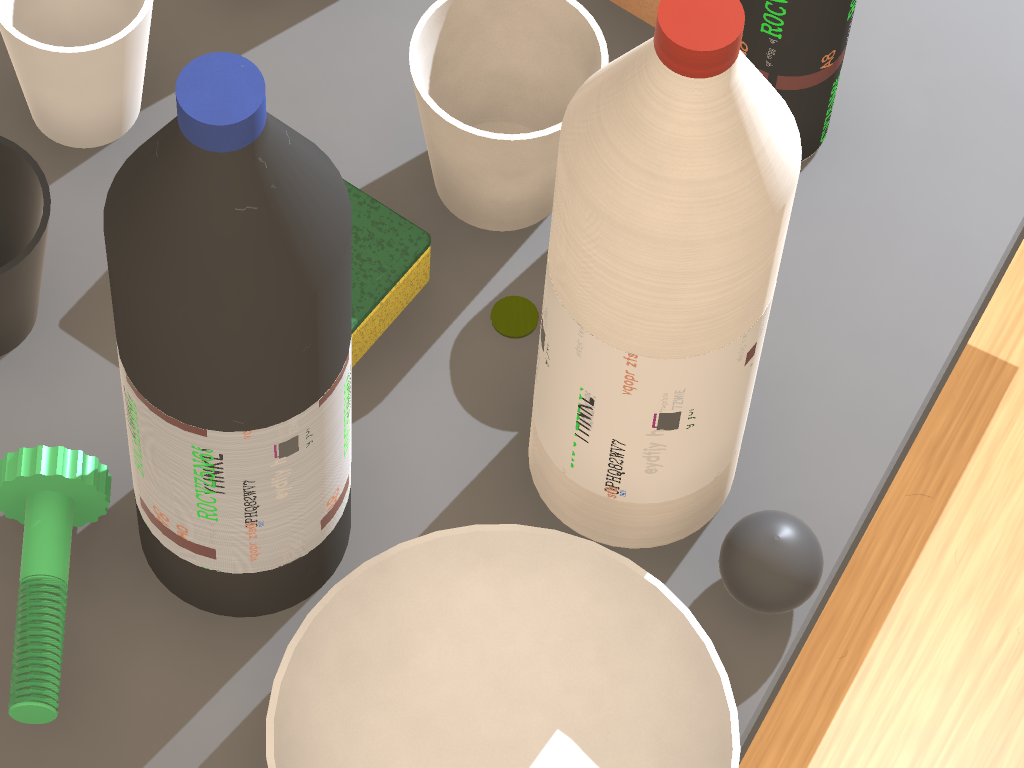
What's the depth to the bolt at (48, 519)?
132 cm or so.
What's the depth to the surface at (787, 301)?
143 cm or so.
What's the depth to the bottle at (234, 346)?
115 cm or so.
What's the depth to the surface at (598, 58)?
138 cm or so.
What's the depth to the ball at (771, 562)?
132 cm or so.
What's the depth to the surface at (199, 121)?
108 cm or so.
